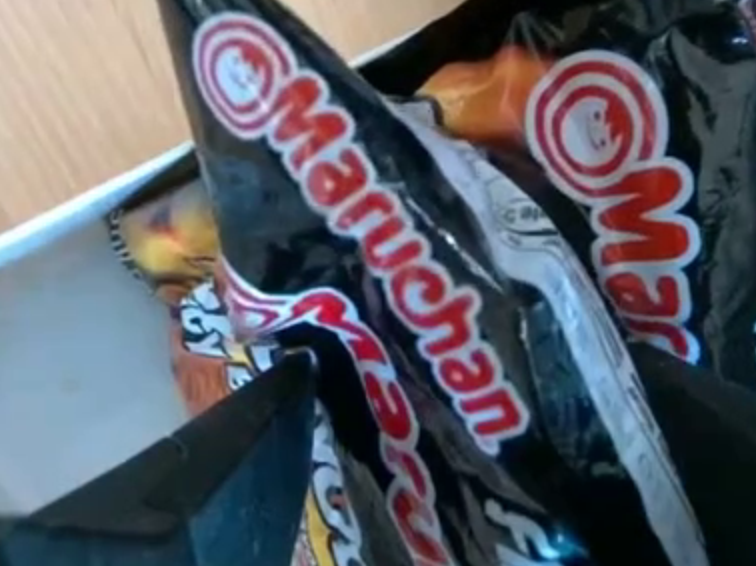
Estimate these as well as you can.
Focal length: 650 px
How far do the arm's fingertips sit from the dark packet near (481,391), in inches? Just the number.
1.1

